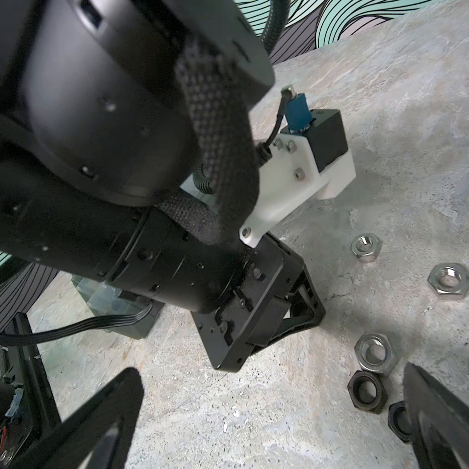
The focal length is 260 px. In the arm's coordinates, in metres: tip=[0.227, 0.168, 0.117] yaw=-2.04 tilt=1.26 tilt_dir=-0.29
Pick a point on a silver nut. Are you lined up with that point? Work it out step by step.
Silver nut: at (375, 352)
Spot straight below the gripper: (356, 428)
Offset right in the image ≈ 0.024 m
Offset up in the image ≈ 0.039 m
Image right, in the arm's axes = (cos(yaw), sin(yaw)) = (cos(-2.04), sin(-2.04)) = (-0.452, -0.892)
Image up, in the arm's axes = (-sin(yaw), cos(yaw)) = (0.892, -0.452)
Move = offset right * image right + offset up * image up = 0.024 * (-0.452, -0.892) + 0.039 * (0.892, -0.452) = (0.024, -0.039) m
Goal = tip + move = (0.227, 0.168) + (0.024, -0.039) = (0.251, 0.129) m
Distance to move = sqrt(0.024^2 + (-0.039)^2) = 0.046 m
Lined up (within 0.02 m)? 0.046 >= 0.02, so no
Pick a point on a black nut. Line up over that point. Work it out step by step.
Black nut: at (367, 391)
Spot straight below the gripper: (356, 428)
Offset right in the image ≈ 0.012 m
Offset up in the image ≈ 0.018 m
Image right, in the arm's axes = (cos(yaw), sin(yaw)) = (cos(-2.04), sin(-2.04)) = (-0.452, -0.892)
Image up, in the arm's axes = (-sin(yaw), cos(yaw)) = (0.892, -0.452)
Move = offset right * image right + offset up * image up = 0.012 * (-0.452, -0.892) + 0.018 * (0.892, -0.452) = (0.011, -0.019) m
Goal = tip + move = (0.227, 0.168) + (0.011, -0.019) = (0.238, 0.149) m
Distance to move = sqrt(0.011^2 + (-0.019)^2) = 0.022 m
Lined up to begin with (within 0.02 m)? 0.022 >= 0.02, so no
